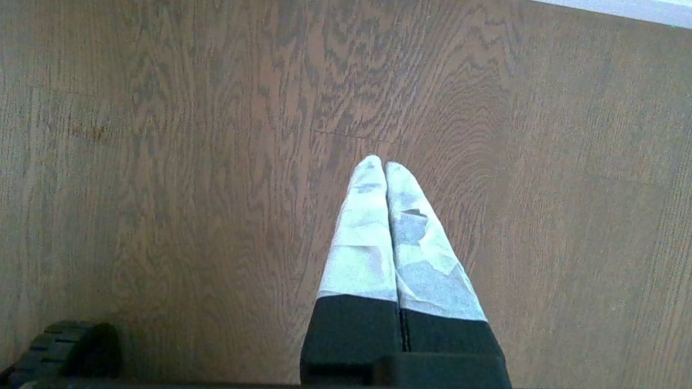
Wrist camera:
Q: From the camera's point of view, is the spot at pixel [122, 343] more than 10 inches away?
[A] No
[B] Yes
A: [B]
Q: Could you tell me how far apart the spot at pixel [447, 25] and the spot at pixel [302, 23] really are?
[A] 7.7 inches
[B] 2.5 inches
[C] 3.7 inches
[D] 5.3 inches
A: [A]
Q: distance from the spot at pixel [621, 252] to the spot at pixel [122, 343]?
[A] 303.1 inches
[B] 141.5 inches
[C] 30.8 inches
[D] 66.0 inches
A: [C]
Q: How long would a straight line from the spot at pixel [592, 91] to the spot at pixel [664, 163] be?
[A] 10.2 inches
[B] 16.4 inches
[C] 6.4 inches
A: [C]
